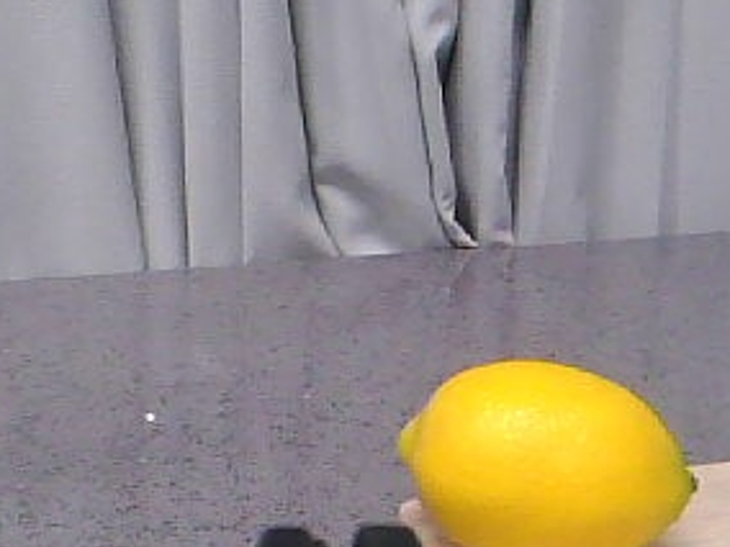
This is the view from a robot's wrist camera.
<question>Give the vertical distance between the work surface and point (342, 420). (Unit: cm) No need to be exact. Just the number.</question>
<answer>0</answer>
